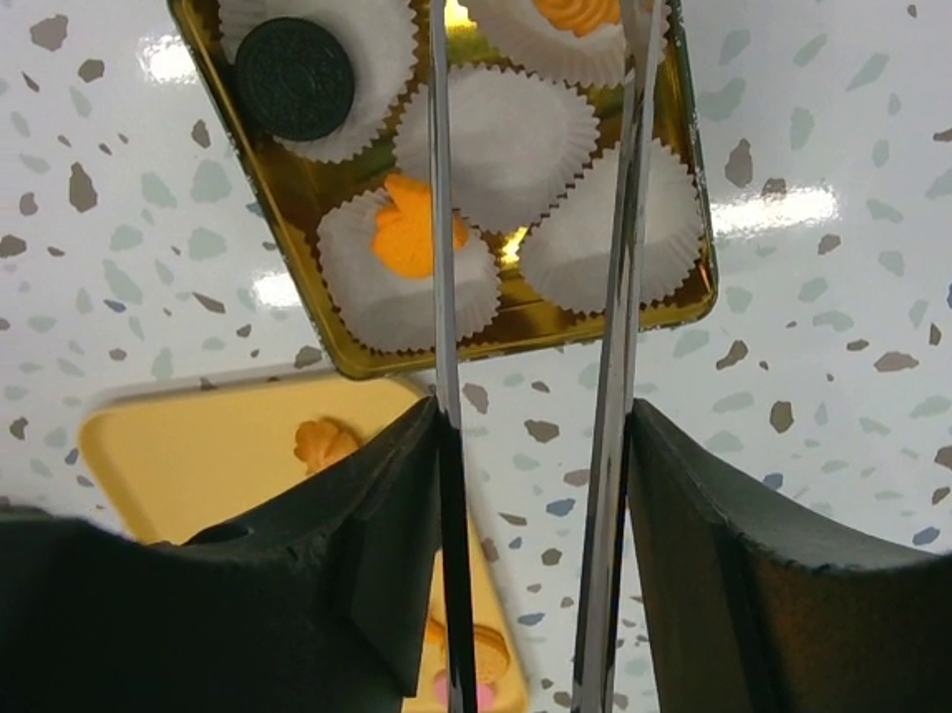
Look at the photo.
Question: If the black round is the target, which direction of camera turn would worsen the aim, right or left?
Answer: right

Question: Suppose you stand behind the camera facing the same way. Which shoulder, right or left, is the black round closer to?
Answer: left

